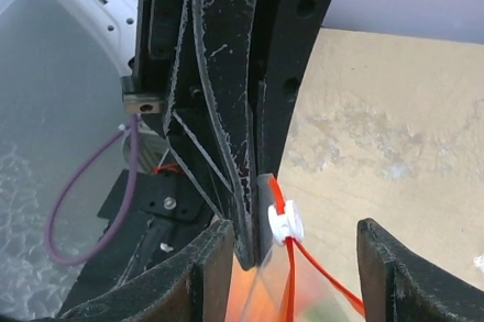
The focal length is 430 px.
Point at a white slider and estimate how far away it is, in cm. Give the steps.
Position in the image: (286, 224)
Endpoints: (271, 226), (301, 219)
Size in pixels = sqrt((301 - 271)^2 + (226 - 219)^2) = 31 px
Physical size: about 1.1 cm
Distance from the camera = focal length * physical size / size in pixels = 430 * 1.1 / 31 = 15.3 cm
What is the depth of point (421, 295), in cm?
8.0
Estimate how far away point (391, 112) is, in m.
0.53
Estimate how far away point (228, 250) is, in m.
0.13
